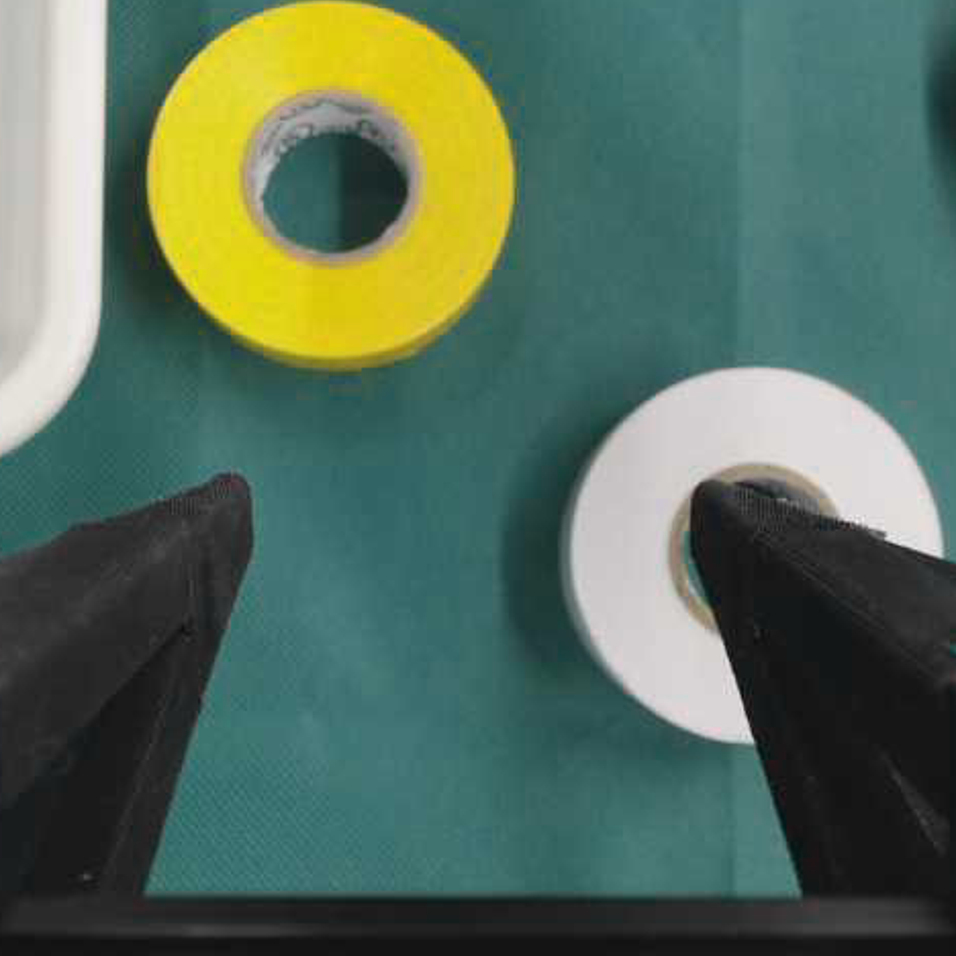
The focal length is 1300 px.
The yellow roll at pixel (x=213, y=180) from the white roll at pixel (x=785, y=417), distance?
12.4 cm
How far should the jaws open to grab the yellow roll at pixel (x=213, y=180)?
7.5 cm
